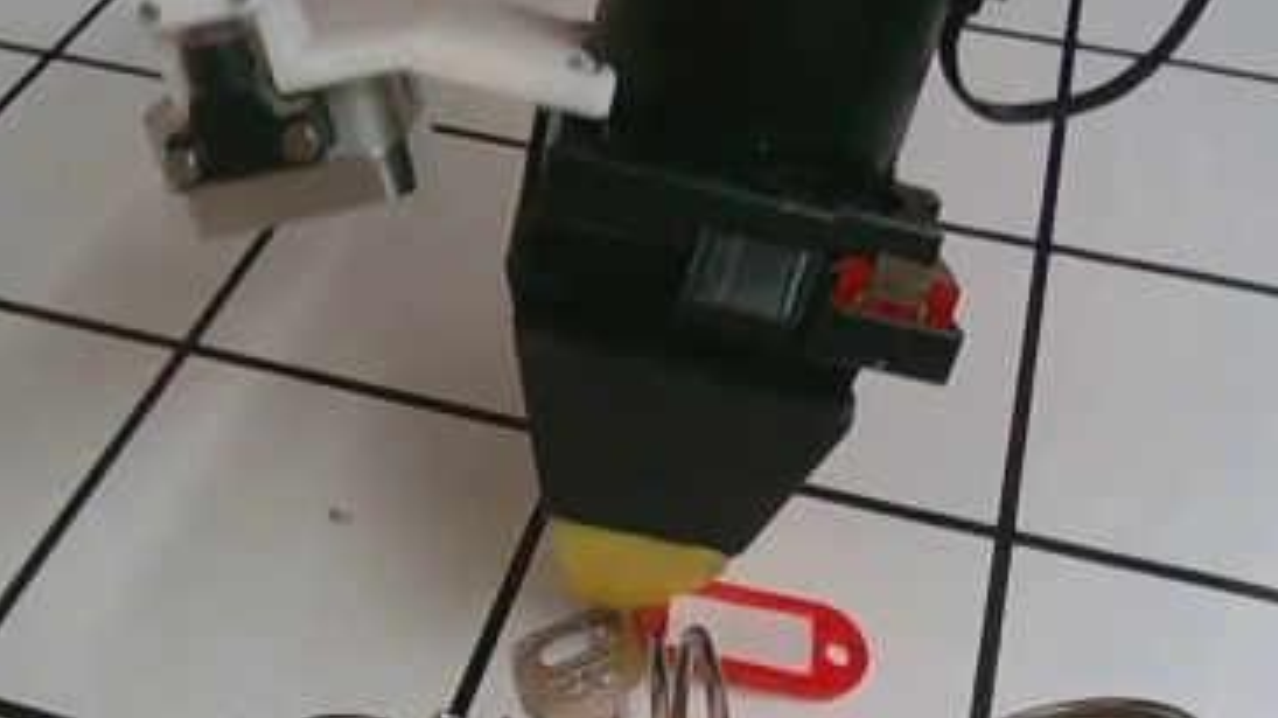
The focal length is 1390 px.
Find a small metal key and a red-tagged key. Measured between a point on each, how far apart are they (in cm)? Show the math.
Small metal key: pixel (582, 667), depth ≈ 28.1 cm
Red-tagged key: pixel (786, 646), depth ≈ 28.6 cm
Gap in the image plane ≈ 4.2 cm
Depth gap = 28.6 − 28.1 = 0.5 cm
Total distance = √(gap in the image plane² + depth gap²) = √(4.2² + 0.5²) = 4.2 cm
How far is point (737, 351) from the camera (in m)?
0.232
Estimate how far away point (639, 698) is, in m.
0.277
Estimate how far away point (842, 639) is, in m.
0.286
